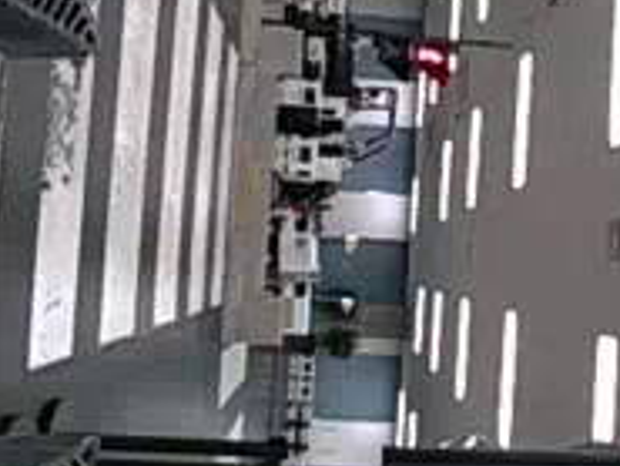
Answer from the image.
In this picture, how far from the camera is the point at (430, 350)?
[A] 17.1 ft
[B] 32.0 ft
[B] 32.0 ft
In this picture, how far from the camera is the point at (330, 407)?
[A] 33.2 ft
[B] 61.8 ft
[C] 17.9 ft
[A] 33.2 ft
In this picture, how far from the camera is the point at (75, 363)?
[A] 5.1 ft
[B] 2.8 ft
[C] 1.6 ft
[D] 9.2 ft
[D] 9.2 ft
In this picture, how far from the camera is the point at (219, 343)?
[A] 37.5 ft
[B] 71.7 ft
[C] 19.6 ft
[C] 19.6 ft
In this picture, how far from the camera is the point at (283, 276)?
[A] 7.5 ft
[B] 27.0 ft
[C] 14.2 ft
[B] 27.0 ft
